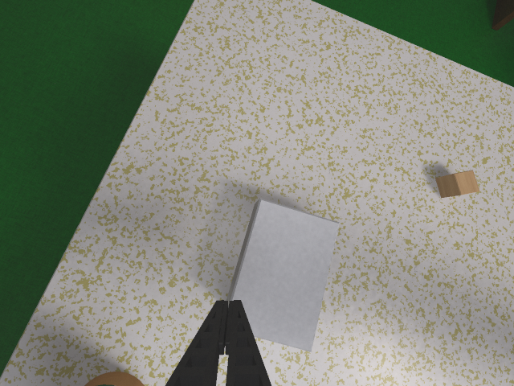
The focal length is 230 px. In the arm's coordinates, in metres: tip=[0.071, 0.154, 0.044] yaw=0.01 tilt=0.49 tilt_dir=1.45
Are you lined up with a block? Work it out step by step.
Block: at (283, 273)
Going straight down, the gripper lands at: (230, 275)
Offset right in the image ≈ 0.037 m
Offset up in the image ≈ 0.009 m
Image right, in the arm's axes = (cos(yaw), sin(yaw)) = (cos(0.01), sin(0.01)) = (1.000, 0.010)
Image up, in the arm's axes = (-sin(yaw), cos(yaw)) = (-0.010, 1.000)
Move = offset right * image right + offset up * image up = 0.037 * (1.000, 0.010) + 0.009 * (-0.010, 1.000) = (0.037, 0.009) m
Goal = tip + move = (0.071, 0.154) + (0.037, 0.009) = (0.108, 0.163) m
Length of the move = sqrt(0.037^2 + 0.009^2) = 0.038 m
Lined up (within 0.02 m)? 0.038 >= 0.02, so no
